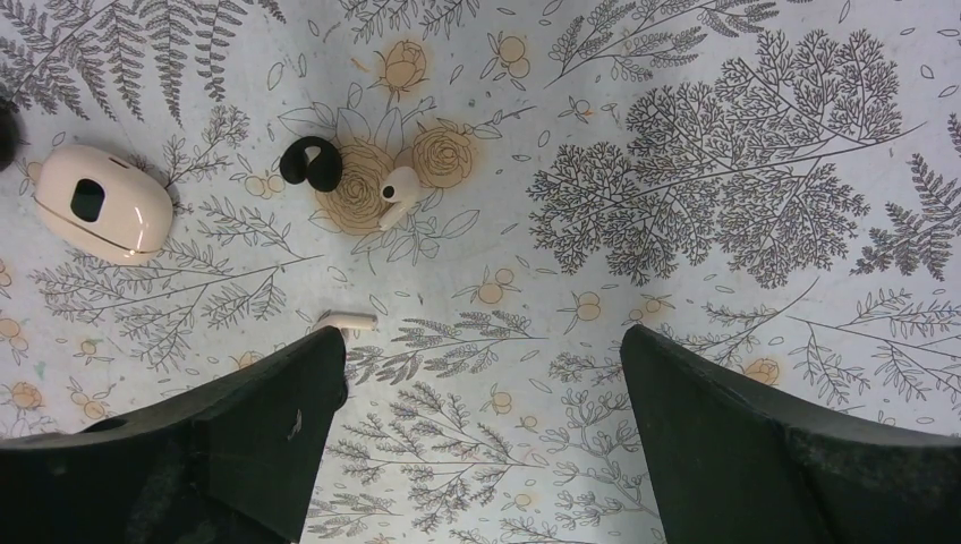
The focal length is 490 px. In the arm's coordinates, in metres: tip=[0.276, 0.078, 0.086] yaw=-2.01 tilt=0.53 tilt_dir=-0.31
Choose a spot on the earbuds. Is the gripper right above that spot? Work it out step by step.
Earbuds: at (397, 186)
Going straight down, the gripper lands at: (498, 255)
Gap right in the picture ≈ -0.040 m
Gap up in the picture ≈ 0.034 m
Picture right, in the arm's axes = (cos(yaw), sin(yaw)) = (cos(-2.01), sin(-2.01)) = (-0.425, -0.905)
Picture up, in the arm's axes = (-sin(yaw), cos(yaw)) = (0.905, -0.425)
Move = gap right × picture right + gap up × picture up = -0.040 × (-0.425, -0.905) + 0.034 × (0.905, -0.425) = (0.048, 0.022) m
New position = tip + move = (0.276, 0.078) + (0.048, 0.022) = (0.324, 0.100) m
Distance to move = √(0.048² + 0.022²) = 0.053 m
Lined up (within 0.02 m)? 0.053 ≥ 0.02, so no
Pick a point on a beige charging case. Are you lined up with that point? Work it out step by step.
Beige charging case: at (101, 202)
Going straight down, the gripper lands at: (498, 255)
Gap right in the picture ≈ -0.168 m
Gap up in the picture ≈ 0.028 m
Picture right, in the arm's axes = (cos(yaw), sin(yaw)) = (cos(-2.01), sin(-2.01)) = (-0.425, -0.905)
Picture up, in the arm's axes = (-sin(yaw), cos(yaw)) = (0.905, -0.425)
Move = gap right × picture right + gap up × picture up = -0.168 × (-0.425, -0.905) + 0.028 × (0.905, -0.425) = (0.097, 0.140) m
New position = tip + move = (0.276, 0.078) + (0.097, 0.140) = (0.373, 0.218) m
Distance to move = √(0.097² + 0.140²) = 0.170 m
Lined up (within 0.02 m)? 0.170 ≥ 0.02, so no
